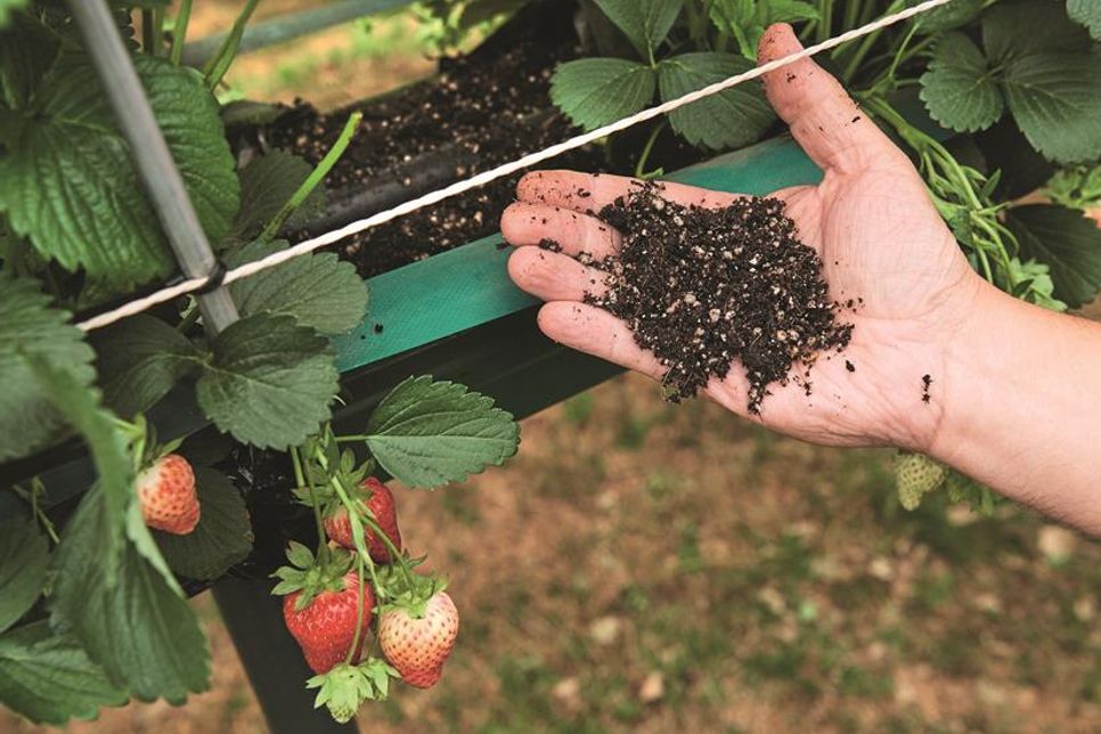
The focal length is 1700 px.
- Grasp planning: width of the red strawberry at [329, 622]? No need to be exact.
- 3 cm
- Does the pale pink strawberry at [419, 639] stretch wider than 6.2 cm?
- no
- Camera-to-pale pink strawberry at [419, 639] range? No need to be exact.
- 61 cm
